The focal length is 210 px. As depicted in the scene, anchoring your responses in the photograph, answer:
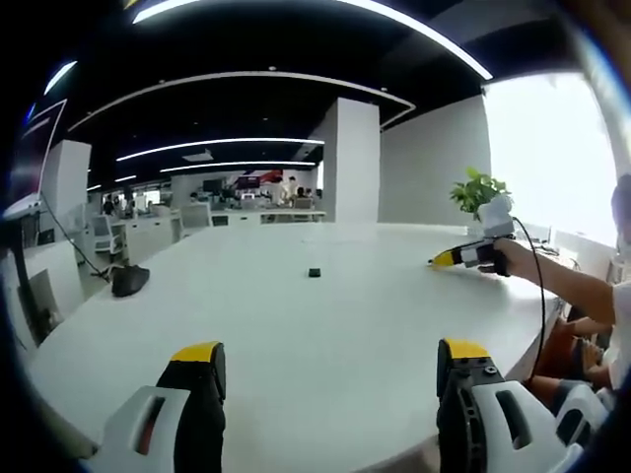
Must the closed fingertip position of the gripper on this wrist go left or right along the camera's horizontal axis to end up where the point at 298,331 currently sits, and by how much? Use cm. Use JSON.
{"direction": "left", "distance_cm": 2.3}

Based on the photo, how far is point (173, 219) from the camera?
2.046 metres

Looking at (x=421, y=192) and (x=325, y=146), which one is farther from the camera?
(x=325, y=146)

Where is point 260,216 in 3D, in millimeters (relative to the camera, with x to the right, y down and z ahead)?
(-802, -396, 2509)

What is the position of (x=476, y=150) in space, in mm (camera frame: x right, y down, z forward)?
(1872, -1207, 1865)

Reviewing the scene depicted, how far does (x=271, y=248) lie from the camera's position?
0.511 m

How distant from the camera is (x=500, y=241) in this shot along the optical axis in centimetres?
27.1

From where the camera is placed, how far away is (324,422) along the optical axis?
9.3 cm

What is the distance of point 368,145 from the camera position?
116.04 inches

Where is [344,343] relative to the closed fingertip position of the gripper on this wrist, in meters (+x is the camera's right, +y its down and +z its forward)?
(0.020, 0.035, 0.049)

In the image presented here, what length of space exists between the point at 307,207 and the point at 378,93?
84.09 inches

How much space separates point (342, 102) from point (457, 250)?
3.258 m

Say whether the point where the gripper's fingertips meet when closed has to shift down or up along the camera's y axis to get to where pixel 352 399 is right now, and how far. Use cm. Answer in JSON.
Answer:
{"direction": "down", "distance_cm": 5.0}

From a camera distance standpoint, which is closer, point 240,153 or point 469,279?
point 469,279

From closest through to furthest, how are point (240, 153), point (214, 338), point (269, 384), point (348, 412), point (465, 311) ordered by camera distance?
point (348, 412)
point (269, 384)
point (214, 338)
point (465, 311)
point (240, 153)

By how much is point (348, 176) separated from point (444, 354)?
10.246ft

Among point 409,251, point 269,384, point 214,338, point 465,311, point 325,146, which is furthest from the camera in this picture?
point 325,146

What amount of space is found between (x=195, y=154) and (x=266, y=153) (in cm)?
192.1

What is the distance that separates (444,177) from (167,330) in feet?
10.115

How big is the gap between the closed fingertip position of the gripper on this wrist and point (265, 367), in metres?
0.061

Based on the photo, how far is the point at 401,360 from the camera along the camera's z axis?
0.481 feet

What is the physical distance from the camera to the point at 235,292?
0.265 m

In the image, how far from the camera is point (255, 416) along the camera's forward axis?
92 mm

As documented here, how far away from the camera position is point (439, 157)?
2.447 metres

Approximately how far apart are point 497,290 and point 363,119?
333.2 centimetres

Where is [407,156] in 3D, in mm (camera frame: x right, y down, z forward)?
(1377, -1530, 3052)

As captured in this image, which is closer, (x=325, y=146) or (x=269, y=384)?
(x=269, y=384)
